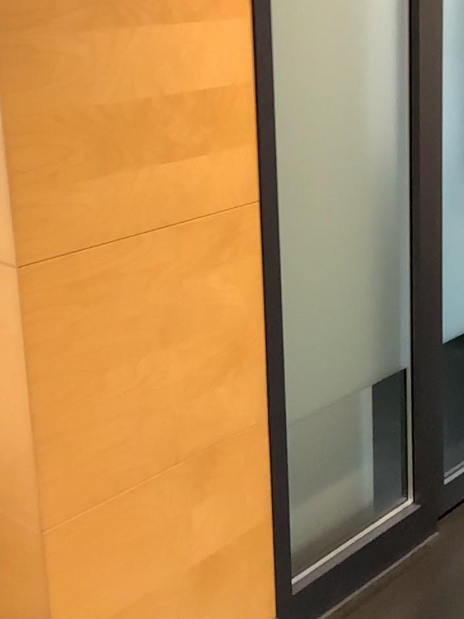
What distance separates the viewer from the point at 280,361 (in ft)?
8.09

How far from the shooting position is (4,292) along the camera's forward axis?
1.83 m

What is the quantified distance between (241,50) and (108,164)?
1.31ft

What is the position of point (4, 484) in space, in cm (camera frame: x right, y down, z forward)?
(-41, 31, 198)

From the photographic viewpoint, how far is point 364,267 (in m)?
2.60

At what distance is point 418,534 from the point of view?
2.95m

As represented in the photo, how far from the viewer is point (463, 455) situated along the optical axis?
3.32m

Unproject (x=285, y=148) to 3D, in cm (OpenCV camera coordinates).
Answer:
(12, -37, 240)

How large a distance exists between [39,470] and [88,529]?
7.0 inches

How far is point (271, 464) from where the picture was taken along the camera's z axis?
243cm

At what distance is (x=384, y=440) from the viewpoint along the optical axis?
338cm

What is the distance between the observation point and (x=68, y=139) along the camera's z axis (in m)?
1.85

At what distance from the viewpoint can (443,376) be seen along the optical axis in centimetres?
392

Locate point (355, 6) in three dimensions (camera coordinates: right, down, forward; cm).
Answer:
(29, -72, 242)
